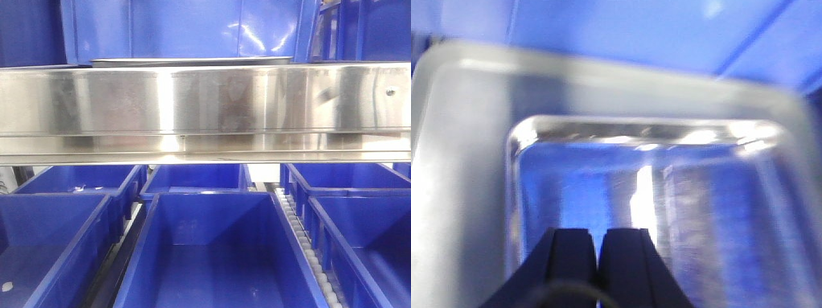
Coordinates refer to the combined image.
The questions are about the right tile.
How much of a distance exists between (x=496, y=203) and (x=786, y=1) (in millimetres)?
248

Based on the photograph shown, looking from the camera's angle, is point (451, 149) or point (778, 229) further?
point (778, 229)

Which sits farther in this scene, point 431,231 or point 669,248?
point 669,248

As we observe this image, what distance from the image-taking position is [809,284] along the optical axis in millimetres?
315

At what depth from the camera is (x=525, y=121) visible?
0.909 ft

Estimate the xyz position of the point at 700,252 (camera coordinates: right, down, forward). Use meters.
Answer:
(0.061, 0.072, 0.298)

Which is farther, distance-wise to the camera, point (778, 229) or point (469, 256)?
point (778, 229)

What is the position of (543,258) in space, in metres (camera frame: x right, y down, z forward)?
(-0.018, 0.025, 0.095)

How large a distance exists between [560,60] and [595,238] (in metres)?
0.144

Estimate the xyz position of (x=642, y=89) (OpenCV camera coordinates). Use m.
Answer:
(0.022, -0.055, 0.342)

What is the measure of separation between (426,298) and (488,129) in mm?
115

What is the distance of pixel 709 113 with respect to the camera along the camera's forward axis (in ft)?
1.174

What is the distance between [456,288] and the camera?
22.8 cm

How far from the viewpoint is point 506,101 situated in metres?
0.293

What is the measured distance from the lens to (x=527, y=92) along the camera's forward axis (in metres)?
0.301

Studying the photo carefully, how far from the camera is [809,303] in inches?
12.23

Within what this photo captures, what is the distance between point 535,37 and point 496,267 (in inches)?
6.58

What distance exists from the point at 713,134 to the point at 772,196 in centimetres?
7.3

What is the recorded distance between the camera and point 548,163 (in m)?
0.290

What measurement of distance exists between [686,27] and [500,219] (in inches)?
7.66

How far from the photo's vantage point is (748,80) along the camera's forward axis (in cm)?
38.2
